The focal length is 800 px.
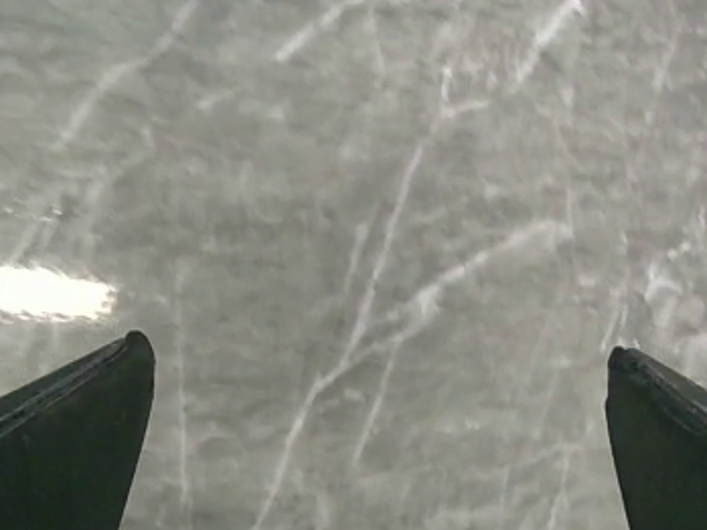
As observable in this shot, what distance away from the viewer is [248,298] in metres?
0.342

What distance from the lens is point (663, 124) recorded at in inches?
17.10

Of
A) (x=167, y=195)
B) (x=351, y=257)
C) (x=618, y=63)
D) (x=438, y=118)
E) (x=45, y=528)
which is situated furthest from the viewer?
(x=618, y=63)

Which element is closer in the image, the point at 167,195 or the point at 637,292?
the point at 167,195

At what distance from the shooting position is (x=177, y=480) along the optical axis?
1.053 ft

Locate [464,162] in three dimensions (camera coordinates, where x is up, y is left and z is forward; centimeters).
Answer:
(5.0, -5.5, 38.8)

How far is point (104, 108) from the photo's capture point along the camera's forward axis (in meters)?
0.336

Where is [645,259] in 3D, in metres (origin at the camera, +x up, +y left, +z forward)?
(0.003, -0.156, 0.414)

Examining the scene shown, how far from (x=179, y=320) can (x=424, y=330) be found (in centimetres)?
11.0

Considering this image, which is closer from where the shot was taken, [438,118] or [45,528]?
[45,528]

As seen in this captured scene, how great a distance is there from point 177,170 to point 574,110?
0.210m

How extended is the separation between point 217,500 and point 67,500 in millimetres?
216

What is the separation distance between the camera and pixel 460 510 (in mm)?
357

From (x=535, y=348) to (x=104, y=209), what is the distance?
208 millimetres

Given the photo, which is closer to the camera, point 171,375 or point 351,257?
point 171,375

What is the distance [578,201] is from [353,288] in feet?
0.439

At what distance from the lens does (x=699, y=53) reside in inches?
17.83

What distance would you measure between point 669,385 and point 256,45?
28.8cm

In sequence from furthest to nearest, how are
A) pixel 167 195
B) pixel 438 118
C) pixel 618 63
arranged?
pixel 618 63 → pixel 438 118 → pixel 167 195

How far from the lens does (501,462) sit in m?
0.368

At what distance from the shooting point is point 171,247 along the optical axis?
0.335 meters

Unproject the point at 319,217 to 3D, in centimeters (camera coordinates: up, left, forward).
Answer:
(2.1, 1.5, 35.9)

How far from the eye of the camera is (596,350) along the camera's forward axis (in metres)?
0.395
